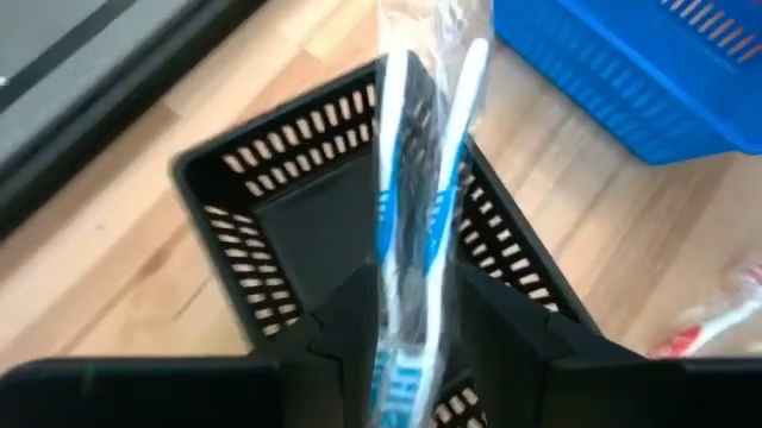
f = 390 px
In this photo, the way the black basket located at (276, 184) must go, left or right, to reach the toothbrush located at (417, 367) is right.
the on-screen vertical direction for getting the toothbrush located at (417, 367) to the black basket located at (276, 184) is up
